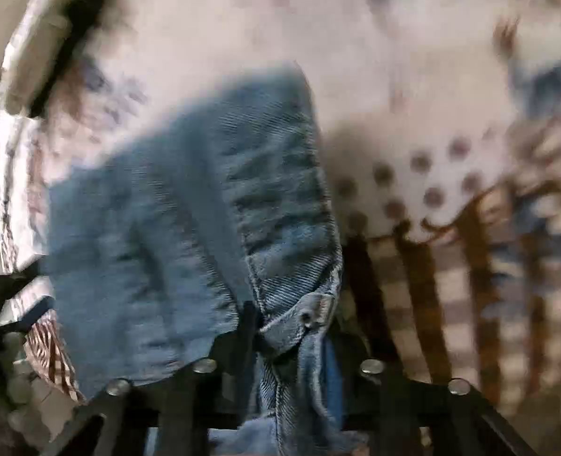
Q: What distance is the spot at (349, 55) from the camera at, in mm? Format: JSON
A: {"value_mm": 155}
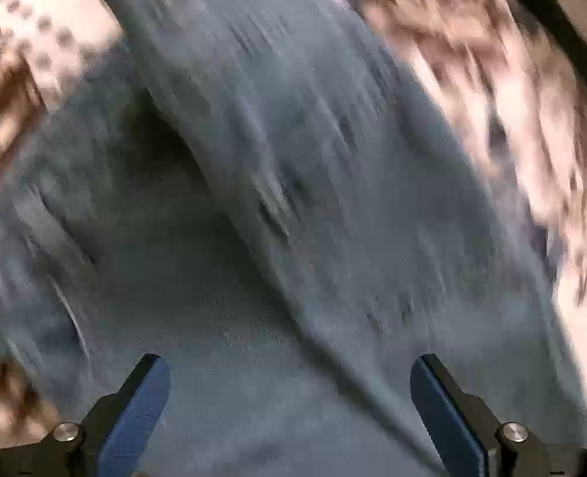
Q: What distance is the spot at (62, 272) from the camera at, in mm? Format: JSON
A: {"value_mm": 141}
